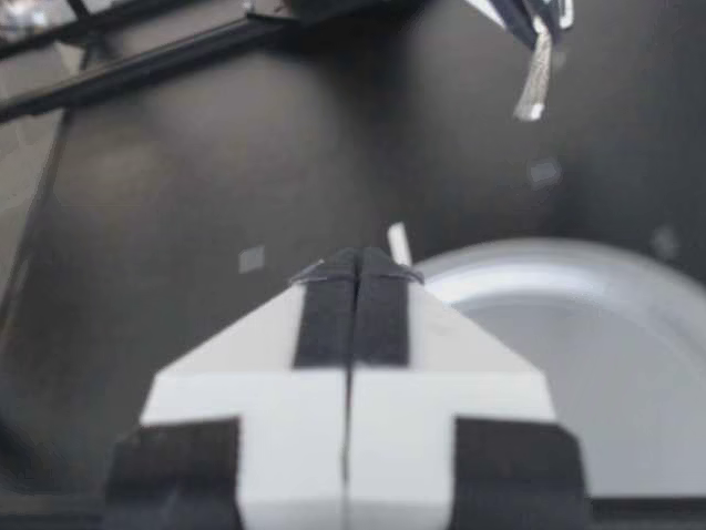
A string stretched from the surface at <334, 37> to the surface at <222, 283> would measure 0.329 metres.
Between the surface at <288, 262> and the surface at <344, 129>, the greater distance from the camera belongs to the surface at <344, 129>.
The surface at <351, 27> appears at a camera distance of 0.723 metres.
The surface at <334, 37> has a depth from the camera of 0.719 metres.
